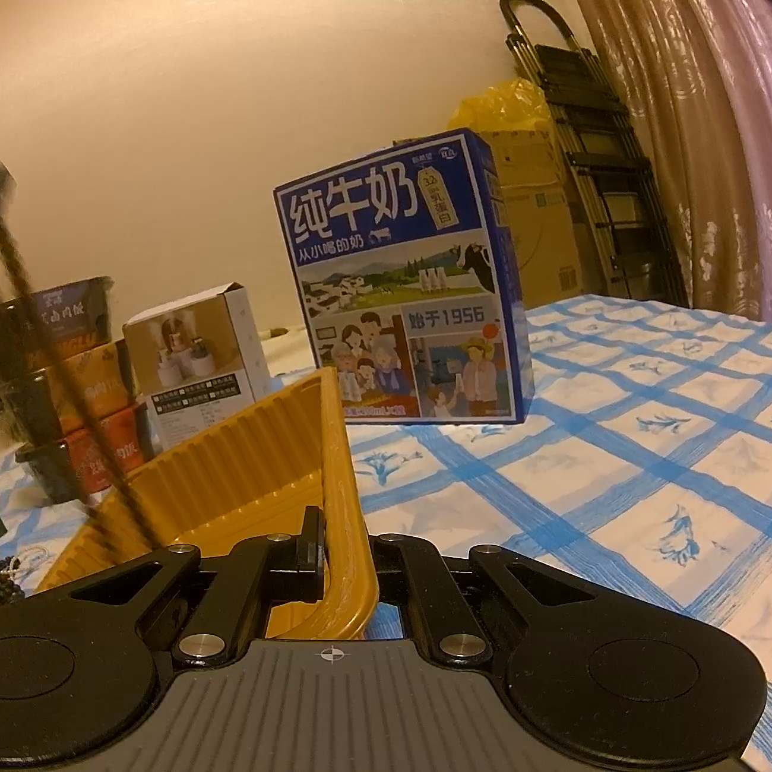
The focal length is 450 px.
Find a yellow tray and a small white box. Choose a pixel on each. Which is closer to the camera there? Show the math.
Yellow tray: pixel (244, 478), depth ≈ 32.1 cm
Small white box: pixel (199, 363), depth ≈ 47.1 cm
Depths: 32.1 < 47.1
Closer to the camera: yellow tray
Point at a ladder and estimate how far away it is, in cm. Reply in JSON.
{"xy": [611, 173], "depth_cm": 116.5}
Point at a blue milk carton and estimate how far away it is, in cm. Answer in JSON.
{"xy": [399, 245], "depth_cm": 38.7}
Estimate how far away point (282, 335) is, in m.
1.26
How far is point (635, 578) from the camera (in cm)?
17.6
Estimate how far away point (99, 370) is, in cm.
47.9
